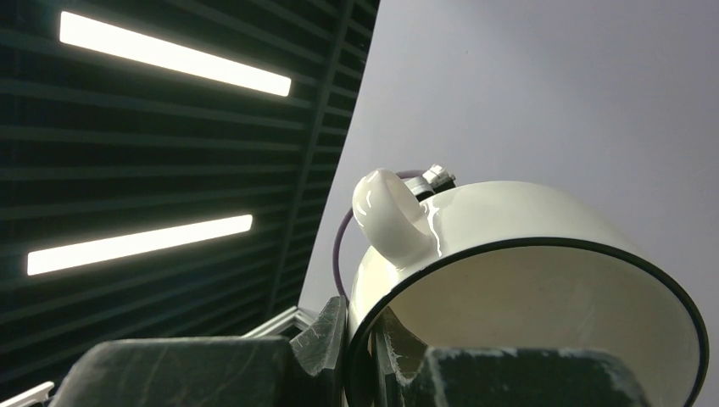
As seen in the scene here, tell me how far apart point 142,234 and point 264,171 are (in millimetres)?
680

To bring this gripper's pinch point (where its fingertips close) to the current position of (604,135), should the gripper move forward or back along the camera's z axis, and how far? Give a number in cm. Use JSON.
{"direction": "forward", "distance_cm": 48.2}

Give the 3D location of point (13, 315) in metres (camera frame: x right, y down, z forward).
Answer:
(-1.373, 0.418, 1.416)

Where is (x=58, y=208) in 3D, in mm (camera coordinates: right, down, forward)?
(-1160, -1, 1369)

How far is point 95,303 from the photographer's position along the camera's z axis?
5.427 ft

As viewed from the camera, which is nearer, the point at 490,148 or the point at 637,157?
the point at 637,157

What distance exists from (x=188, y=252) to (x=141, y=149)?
606mm

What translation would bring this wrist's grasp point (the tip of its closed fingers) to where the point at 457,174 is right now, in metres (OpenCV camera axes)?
(0.191, -0.107, 0.615)

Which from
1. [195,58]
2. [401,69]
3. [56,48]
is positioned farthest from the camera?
[195,58]

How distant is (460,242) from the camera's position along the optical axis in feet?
0.334

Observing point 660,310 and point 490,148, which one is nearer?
point 660,310

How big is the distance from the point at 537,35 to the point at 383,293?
2.308 feet

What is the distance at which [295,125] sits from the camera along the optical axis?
6.752 ft

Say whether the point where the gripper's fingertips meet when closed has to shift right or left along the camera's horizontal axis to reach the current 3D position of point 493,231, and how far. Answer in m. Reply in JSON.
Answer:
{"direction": "right", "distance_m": 0.038}

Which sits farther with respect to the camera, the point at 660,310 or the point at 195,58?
the point at 195,58

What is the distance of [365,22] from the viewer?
215.3cm

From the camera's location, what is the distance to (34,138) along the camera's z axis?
123.5 cm

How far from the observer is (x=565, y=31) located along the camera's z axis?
627 millimetres

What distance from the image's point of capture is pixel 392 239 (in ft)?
0.336

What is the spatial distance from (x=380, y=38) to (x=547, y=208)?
75.8cm

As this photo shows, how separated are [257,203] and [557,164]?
1.709 meters

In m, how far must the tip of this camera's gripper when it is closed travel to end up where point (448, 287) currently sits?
0.037

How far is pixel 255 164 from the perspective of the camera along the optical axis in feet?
6.459

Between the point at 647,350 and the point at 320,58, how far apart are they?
209.8cm

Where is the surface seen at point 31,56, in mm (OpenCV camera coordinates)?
(-1065, -484, 1159)

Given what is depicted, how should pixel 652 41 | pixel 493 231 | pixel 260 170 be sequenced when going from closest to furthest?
pixel 493 231
pixel 652 41
pixel 260 170

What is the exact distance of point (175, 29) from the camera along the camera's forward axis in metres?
1.435
